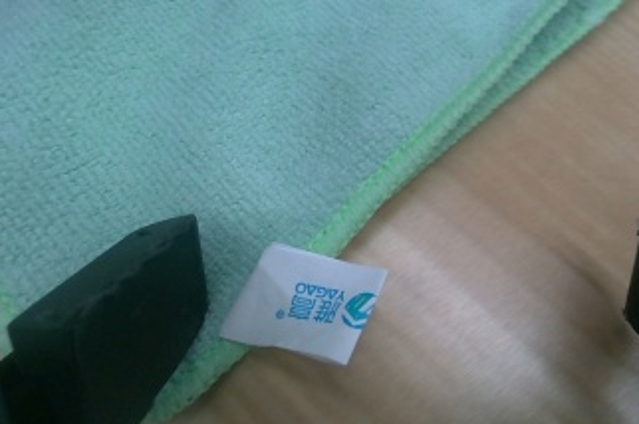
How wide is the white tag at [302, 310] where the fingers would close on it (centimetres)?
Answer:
Approximately 2.8 centimeters
